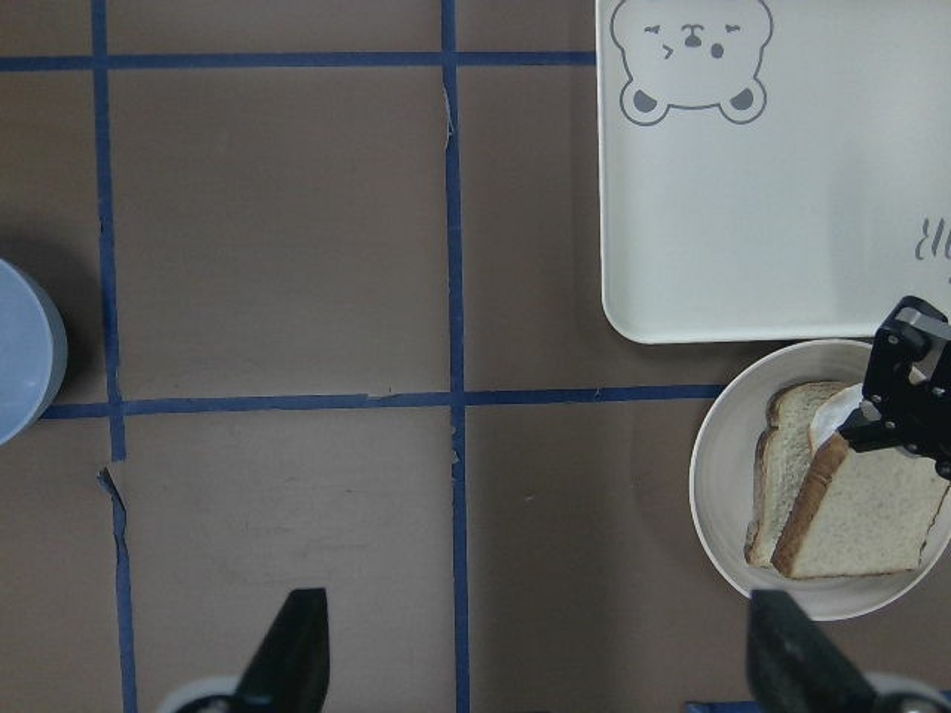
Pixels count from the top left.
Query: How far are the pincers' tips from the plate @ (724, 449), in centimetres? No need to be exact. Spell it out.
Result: Thirty-eight centimetres
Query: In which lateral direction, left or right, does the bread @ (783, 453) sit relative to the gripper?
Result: Right
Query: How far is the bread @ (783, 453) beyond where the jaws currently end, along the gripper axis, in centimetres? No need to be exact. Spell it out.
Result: Thirty-three centimetres
